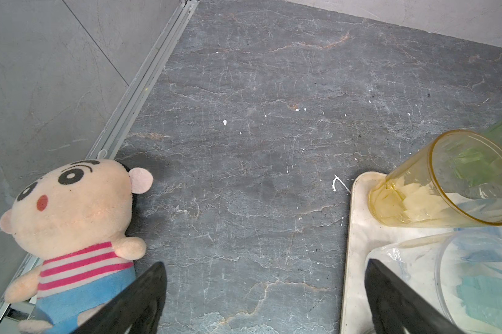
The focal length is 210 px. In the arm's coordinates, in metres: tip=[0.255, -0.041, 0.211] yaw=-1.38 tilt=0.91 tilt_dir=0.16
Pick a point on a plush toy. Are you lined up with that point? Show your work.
Plush toy: at (68, 217)
Spot straight below the gripper: (259, 267)
Error right in the image: about -0.195 m
Error up in the image: about 0.044 m
Image right, in the arm's axes = (cos(yaw), sin(yaw)) = (cos(-1.38), sin(-1.38)) = (0.190, -0.982)
Image up, in the arm's axes = (-sin(yaw), cos(yaw)) = (0.982, 0.190)
Move = error right * image right + error up * image up = -0.195 * (0.190, -0.982) + 0.044 * (0.982, 0.190) = (0.006, 0.200) m
Target = tip + move = (0.255, -0.041) + (0.006, 0.200) = (0.261, 0.159) m
Length of the move = sqrt(0.006^2 + 0.200^2) = 0.200 m
Lined up (within 0.02 m)? 0.200 >= 0.02, so no
